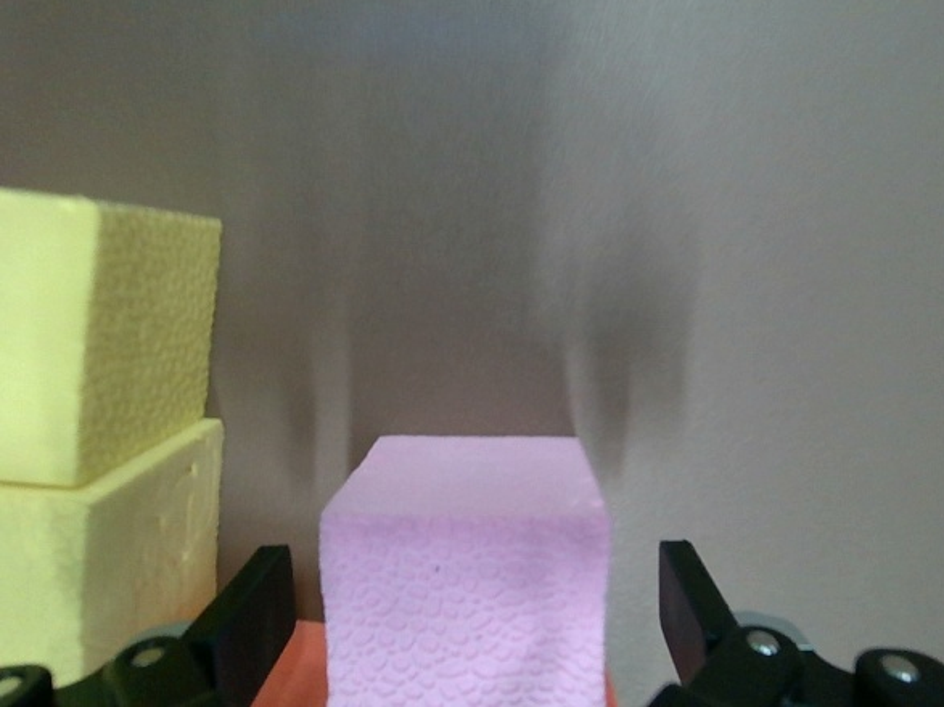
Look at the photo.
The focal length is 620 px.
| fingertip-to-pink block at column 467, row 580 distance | 0.04 m |
